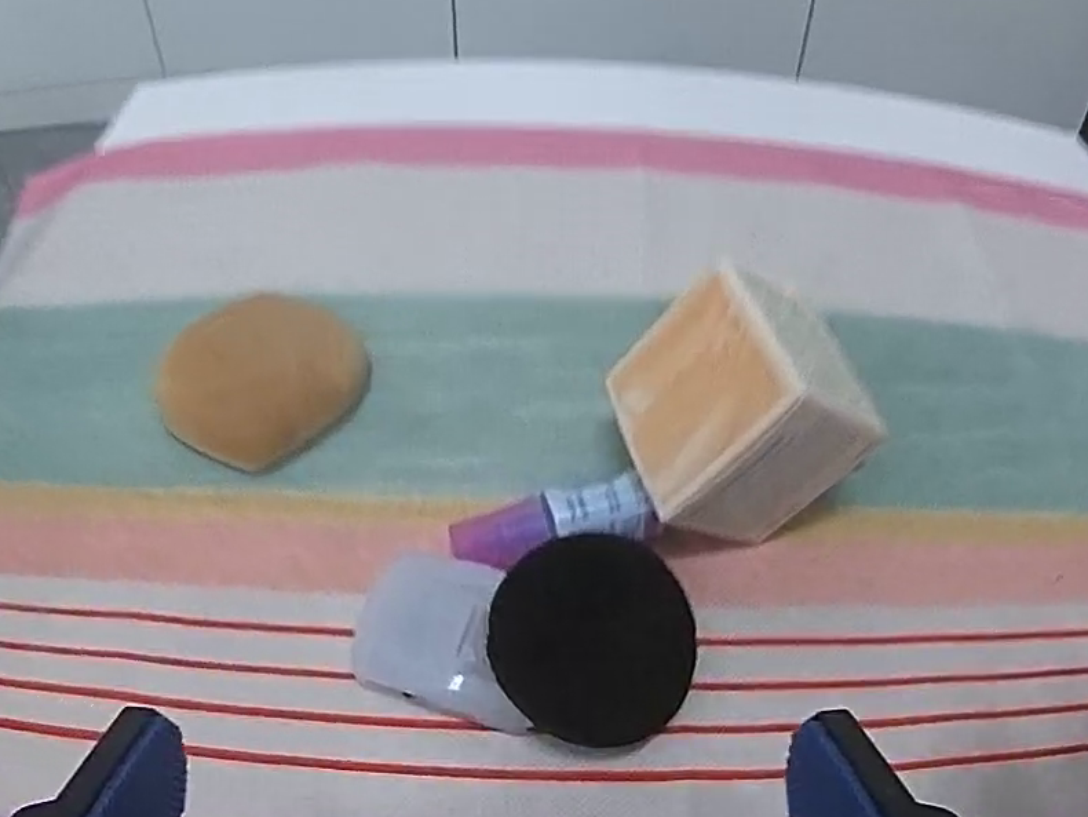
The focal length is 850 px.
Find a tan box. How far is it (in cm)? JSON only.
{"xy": [747, 402], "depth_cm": 19.0}
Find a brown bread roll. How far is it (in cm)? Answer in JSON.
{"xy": [260, 400], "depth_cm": 25.1}
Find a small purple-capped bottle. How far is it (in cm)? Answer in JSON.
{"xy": [561, 517], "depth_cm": 21.7}
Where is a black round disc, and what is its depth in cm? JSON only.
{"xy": [591, 639], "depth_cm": 19.3}
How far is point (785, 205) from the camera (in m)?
0.322
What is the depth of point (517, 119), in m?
0.358
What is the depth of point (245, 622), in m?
0.221
